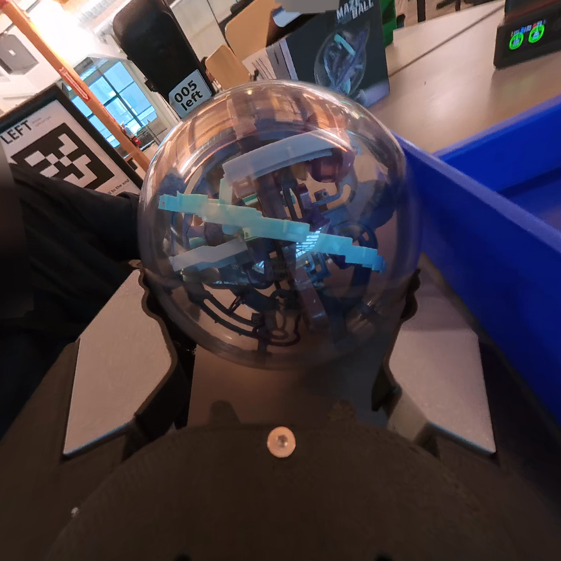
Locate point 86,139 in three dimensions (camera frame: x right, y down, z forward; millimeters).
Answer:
(-504, -366, 612)

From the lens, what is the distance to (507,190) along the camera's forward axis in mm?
195

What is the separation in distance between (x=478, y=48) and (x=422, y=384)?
638mm

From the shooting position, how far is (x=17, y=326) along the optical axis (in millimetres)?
247

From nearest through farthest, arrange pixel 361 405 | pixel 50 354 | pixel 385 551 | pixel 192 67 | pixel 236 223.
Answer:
1. pixel 385 551
2. pixel 236 223
3. pixel 361 405
4. pixel 192 67
5. pixel 50 354

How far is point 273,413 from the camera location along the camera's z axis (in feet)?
0.542

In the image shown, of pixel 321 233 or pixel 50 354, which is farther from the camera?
pixel 50 354

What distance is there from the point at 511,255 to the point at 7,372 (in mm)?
394

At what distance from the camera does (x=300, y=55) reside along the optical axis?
1.335 ft

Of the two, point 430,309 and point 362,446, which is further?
point 430,309

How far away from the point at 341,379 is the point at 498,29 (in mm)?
489

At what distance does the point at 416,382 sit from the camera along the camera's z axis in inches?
2.61

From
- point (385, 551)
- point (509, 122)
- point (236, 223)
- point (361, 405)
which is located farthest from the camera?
point (509, 122)

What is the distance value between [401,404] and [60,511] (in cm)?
7.6

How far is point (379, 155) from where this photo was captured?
97 millimetres

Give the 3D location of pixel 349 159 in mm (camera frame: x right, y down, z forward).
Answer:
(27, -48, 94)

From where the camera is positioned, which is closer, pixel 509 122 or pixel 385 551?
pixel 385 551

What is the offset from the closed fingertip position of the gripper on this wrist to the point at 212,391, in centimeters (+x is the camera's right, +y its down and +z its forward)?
(-5.8, 10.9, 4.9)

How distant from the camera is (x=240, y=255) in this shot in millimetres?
93

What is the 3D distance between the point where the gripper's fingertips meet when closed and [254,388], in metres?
0.105

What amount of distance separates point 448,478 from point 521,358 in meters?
0.103

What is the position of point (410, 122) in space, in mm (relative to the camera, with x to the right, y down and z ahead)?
(195, -238, 354)

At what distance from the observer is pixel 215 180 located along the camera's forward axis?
9.5cm

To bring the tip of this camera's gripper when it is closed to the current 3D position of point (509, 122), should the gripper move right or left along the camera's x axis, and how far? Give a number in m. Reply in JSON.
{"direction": "right", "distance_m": 0.169}

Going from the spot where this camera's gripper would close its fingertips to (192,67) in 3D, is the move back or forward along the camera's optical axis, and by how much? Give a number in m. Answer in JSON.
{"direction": "forward", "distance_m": 0.052}

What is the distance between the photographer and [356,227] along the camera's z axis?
3.69 inches

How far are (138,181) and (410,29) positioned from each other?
960 millimetres
